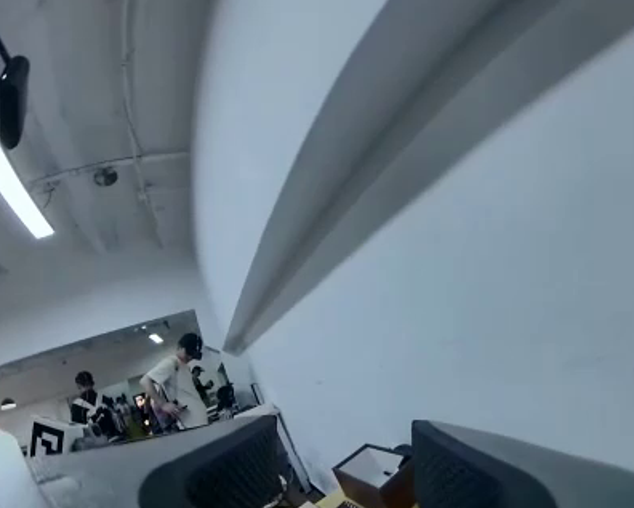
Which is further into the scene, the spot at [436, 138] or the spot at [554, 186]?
the spot at [436, 138]
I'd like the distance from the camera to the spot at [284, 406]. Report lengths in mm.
1476 mm
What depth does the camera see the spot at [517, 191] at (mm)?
296 mm
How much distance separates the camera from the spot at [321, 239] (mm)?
763 mm
